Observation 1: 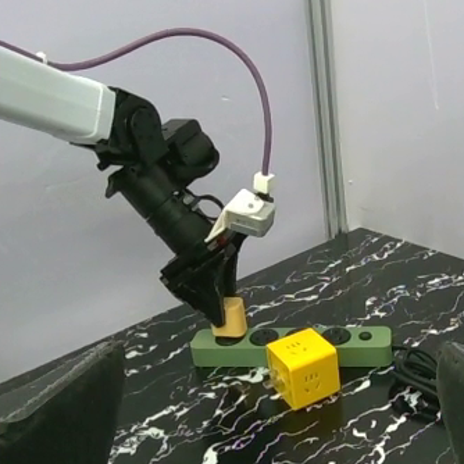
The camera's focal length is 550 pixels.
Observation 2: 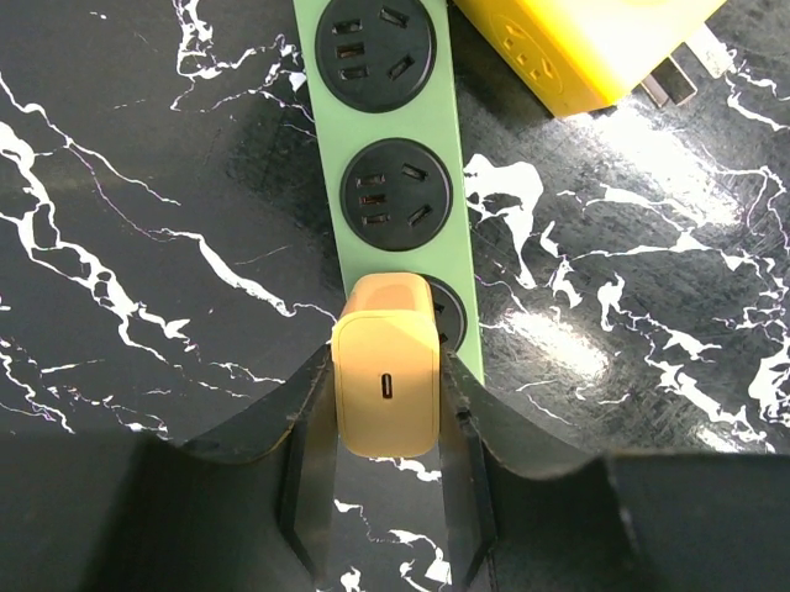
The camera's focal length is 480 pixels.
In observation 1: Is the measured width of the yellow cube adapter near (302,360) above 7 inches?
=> No.
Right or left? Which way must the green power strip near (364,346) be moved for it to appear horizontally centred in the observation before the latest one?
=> Left.
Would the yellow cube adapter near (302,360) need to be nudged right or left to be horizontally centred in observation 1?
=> Left.
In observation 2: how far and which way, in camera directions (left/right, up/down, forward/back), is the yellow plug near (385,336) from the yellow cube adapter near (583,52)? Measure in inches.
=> 1.9 inches to the left, then 2.7 inches down, then 0.3 inches forward.
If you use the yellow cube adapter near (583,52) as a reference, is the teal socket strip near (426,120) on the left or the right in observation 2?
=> Left.
